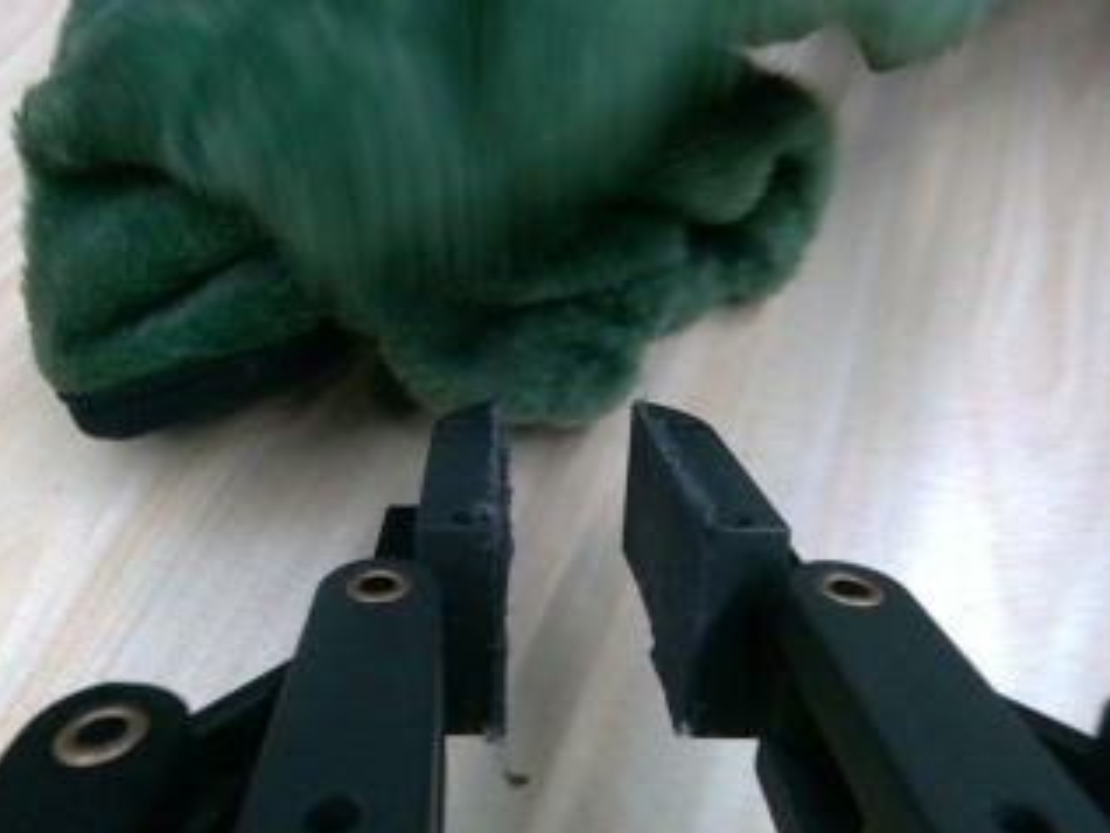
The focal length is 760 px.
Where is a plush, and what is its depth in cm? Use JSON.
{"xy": [481, 183], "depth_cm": 11.6}
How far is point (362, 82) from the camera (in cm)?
10.3
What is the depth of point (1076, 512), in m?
0.14
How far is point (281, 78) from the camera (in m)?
0.10
